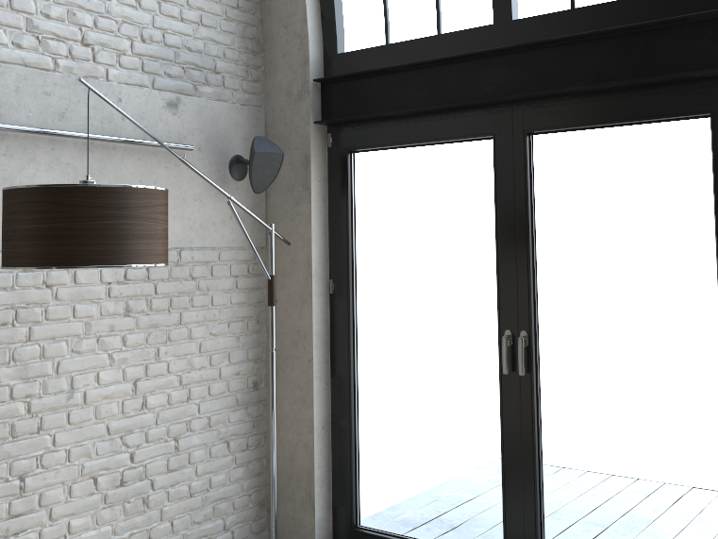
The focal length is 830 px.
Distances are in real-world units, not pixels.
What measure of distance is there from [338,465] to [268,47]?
2.35 metres

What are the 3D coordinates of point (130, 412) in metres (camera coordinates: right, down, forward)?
(-1.07, 0.66, 4.01)

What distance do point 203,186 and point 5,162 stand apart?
3.60ft

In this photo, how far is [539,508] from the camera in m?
3.93

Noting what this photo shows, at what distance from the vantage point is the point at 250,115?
4.61m

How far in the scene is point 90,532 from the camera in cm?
386

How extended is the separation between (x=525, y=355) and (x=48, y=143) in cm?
235

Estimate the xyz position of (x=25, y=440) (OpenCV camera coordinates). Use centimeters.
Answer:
(-139, 71, 359)

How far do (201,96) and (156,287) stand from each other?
3.36 ft

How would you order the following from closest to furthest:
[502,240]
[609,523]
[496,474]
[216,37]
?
[502,240] → [216,37] → [609,523] → [496,474]

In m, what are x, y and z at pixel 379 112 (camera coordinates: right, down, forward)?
(0.11, -0.81, 4.25)

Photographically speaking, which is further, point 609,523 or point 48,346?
point 609,523

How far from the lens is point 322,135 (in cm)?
458

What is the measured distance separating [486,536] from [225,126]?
2.83 metres

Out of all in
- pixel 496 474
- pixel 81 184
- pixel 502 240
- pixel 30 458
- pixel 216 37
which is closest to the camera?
pixel 81 184

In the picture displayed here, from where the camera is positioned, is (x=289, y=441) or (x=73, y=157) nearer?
(x=73, y=157)

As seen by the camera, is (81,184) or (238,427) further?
(238,427)

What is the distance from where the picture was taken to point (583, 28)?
3.67m

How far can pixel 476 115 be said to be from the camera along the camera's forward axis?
4.03 metres

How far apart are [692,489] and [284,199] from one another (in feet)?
11.7

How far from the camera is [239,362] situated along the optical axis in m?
4.58

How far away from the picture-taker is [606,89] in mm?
3623

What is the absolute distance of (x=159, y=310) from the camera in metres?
4.14
